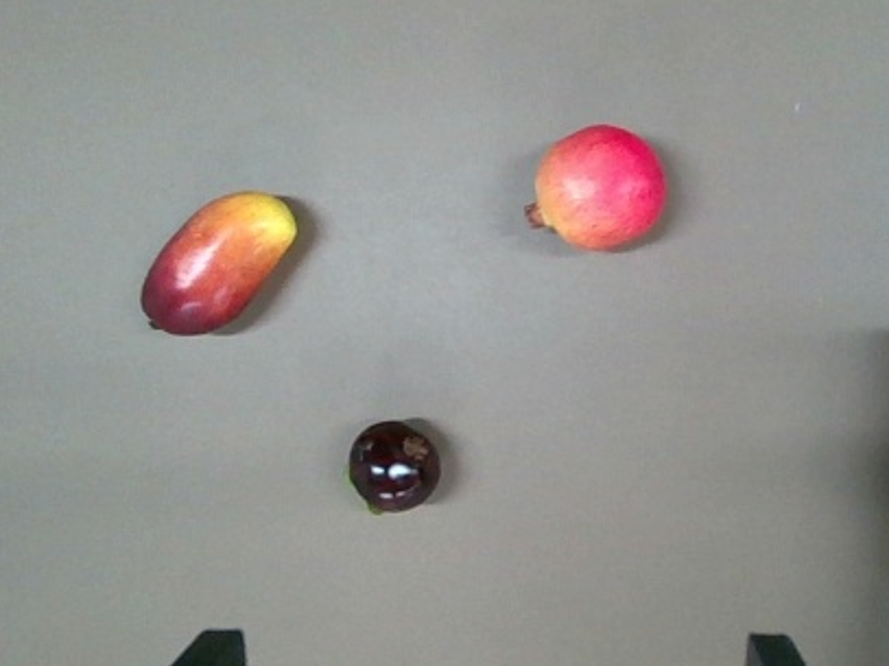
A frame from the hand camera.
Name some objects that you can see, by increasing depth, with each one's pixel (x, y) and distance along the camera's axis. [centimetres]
red apple: [599, 186]; 49.3 cm
red apple: [221, 256]; 55.1 cm

